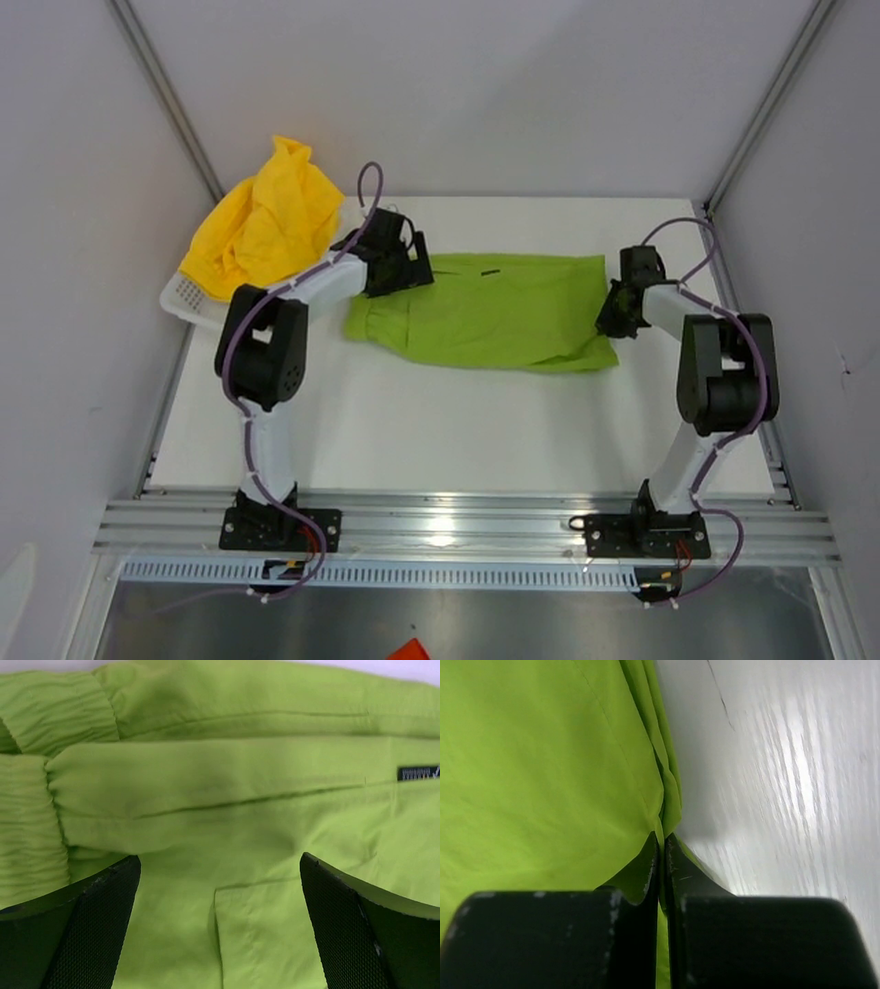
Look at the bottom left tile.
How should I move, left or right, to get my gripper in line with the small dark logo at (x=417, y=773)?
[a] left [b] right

[b] right

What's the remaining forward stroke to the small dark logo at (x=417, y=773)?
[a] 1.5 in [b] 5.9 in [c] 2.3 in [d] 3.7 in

[d] 3.7 in

